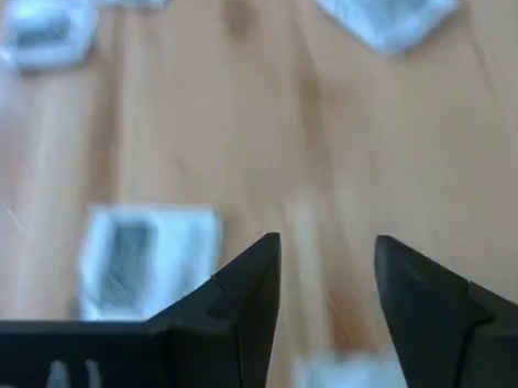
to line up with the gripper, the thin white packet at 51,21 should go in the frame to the right.
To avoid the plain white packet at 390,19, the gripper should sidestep left.
